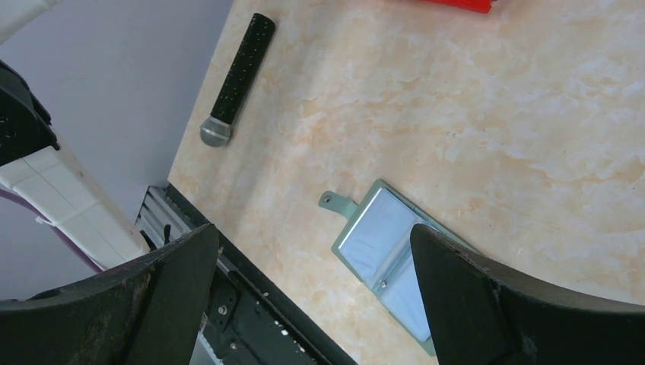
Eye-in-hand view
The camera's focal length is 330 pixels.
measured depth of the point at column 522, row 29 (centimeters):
31.1
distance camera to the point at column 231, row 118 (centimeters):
55.7
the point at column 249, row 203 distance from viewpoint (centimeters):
51.9
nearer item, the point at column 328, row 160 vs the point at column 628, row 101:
point at column 628, row 101
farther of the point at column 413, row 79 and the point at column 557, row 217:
point at column 413, row 79
